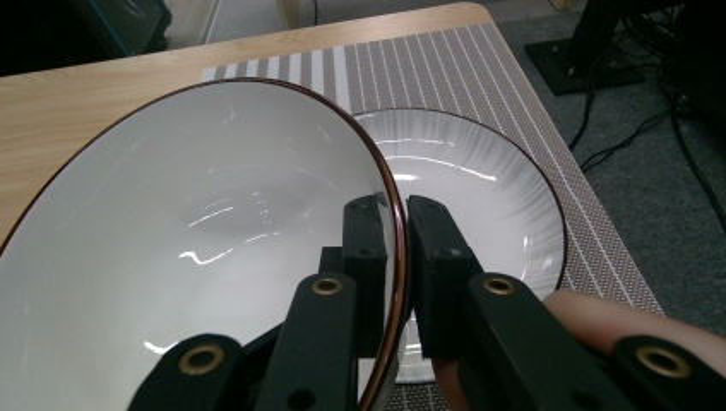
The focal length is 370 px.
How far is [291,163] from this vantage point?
166mm

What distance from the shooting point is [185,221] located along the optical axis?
174 millimetres

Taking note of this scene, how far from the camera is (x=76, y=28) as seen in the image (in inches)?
47.61

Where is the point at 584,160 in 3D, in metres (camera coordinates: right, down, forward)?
(0.666, -0.139, 1.101)

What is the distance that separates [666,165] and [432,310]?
1.31 m

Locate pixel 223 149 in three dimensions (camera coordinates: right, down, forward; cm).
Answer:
(-6.2, -2.6, 16.8)

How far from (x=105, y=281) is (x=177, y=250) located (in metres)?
0.03

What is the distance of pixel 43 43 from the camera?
45.16 inches

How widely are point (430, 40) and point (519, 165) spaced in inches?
7.97

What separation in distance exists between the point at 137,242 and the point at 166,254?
0.043ft

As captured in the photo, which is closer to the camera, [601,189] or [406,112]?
[406,112]

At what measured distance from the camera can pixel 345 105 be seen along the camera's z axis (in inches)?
12.92

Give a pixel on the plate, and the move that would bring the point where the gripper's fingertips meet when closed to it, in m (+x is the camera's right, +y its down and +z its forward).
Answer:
(488,197), offset (0.073, -0.014, 0.127)

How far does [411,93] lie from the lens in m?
0.33

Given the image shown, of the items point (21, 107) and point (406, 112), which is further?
point (21, 107)

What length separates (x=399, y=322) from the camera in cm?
7.8

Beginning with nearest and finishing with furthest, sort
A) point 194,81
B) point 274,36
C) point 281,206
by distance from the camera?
1. point 281,206
2. point 194,81
3. point 274,36

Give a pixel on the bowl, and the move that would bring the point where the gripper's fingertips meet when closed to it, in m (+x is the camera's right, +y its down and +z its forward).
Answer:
(213, 223), offset (-0.079, 0.000, 0.063)

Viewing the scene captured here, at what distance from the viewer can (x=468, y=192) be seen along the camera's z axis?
9.66 inches
